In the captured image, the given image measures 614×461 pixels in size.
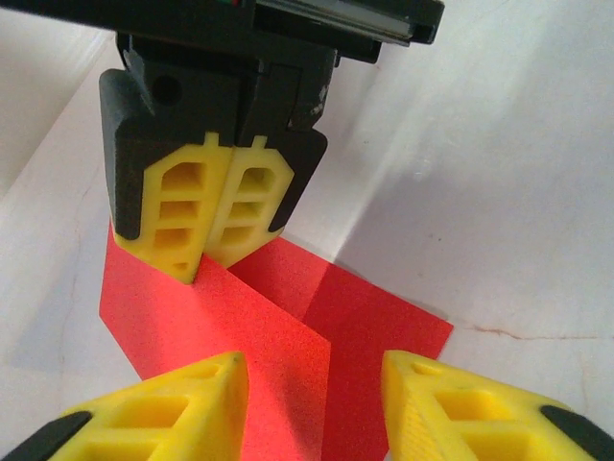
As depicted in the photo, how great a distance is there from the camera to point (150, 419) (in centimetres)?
7.2

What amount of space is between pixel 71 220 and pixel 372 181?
0.294m

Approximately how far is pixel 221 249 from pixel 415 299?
7.2 centimetres

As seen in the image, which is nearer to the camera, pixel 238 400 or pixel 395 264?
pixel 238 400

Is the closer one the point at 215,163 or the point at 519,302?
the point at 215,163

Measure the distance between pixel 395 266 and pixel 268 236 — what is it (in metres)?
0.054

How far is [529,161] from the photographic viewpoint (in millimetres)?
137

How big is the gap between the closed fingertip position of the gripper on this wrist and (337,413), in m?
0.054

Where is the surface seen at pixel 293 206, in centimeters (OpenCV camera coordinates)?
(-0.4, -0.7, 11.6)

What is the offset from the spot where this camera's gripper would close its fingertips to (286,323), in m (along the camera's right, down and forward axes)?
(-0.007, -0.010, 0.007)

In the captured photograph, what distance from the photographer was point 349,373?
0.140 metres

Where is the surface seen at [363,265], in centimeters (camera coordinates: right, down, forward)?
(2.3, 1.5, 15.6)

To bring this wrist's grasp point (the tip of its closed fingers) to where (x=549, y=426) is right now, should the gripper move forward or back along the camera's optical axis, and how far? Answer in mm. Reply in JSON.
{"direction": "back", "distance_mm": 35}

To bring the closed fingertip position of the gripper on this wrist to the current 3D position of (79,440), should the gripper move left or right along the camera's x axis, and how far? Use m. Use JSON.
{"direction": "left", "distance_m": 0.037}

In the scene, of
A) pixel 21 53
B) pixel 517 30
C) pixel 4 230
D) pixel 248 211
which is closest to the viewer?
pixel 248 211

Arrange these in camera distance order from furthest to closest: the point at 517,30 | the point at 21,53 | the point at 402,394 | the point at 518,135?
the point at 21,53 → the point at 517,30 → the point at 518,135 → the point at 402,394

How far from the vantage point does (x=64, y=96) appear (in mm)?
519

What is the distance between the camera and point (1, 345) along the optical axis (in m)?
0.308

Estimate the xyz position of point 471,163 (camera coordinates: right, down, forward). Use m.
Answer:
(0.065, -0.026, 0.149)

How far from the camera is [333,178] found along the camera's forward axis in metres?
0.186

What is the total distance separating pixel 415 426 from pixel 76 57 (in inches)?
24.70

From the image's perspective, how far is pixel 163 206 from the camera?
3.82 inches

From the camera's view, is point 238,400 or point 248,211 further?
point 248,211

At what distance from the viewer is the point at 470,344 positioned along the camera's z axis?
122 mm

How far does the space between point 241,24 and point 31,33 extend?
0.570 metres

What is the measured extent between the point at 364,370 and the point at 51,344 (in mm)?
242

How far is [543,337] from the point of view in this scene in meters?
0.112
